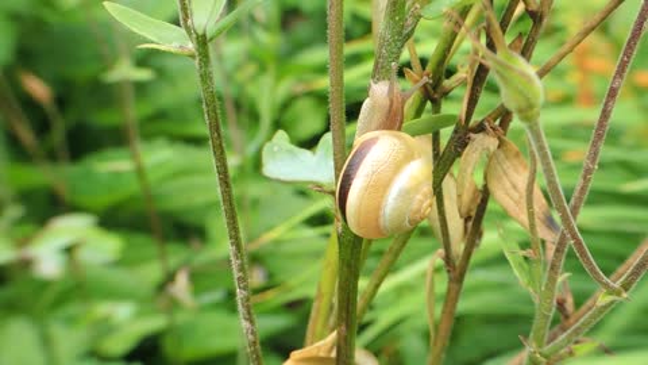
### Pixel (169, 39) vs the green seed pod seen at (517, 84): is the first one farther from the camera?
Yes.

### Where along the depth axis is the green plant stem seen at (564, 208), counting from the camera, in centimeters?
Its depth is about 28.3 cm.

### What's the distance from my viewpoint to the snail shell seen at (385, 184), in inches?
That's 10.9 in.

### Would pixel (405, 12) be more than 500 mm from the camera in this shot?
No.

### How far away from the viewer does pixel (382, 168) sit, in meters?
Looks like 0.275 m.

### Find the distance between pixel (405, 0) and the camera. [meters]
Roughly 0.282 m.

